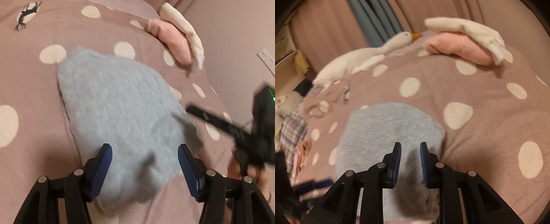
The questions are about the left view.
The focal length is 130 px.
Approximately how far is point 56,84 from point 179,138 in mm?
237

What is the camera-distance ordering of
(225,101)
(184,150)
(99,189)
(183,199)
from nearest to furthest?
1. (99,189)
2. (184,150)
3. (183,199)
4. (225,101)

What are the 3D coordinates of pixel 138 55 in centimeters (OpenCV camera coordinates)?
(0.1, -16.9, 37.2)

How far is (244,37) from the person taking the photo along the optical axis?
2.136 ft

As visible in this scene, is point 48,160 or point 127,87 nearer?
point 48,160

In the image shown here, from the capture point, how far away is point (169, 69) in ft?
1.43

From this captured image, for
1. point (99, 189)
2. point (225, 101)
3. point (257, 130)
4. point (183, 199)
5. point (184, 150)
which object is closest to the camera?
point (99, 189)

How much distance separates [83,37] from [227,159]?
0.54m

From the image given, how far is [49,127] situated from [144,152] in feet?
0.47

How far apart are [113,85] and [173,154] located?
0.472 feet

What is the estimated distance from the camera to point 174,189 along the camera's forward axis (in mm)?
190

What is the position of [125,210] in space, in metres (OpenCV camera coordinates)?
(-0.018, 0.132, 0.142)

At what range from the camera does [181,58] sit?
1.489 feet

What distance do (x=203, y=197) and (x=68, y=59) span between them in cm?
23.7

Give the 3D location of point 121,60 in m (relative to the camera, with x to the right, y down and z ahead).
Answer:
(-0.029, -0.091, 0.222)

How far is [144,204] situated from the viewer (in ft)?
0.52

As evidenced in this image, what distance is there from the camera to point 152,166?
0.18 m

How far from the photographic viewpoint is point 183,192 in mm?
197

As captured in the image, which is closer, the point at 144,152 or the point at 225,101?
the point at 144,152

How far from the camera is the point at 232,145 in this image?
38.4cm

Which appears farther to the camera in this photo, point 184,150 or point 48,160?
point 48,160

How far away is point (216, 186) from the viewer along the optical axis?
57 millimetres

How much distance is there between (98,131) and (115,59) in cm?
12.7
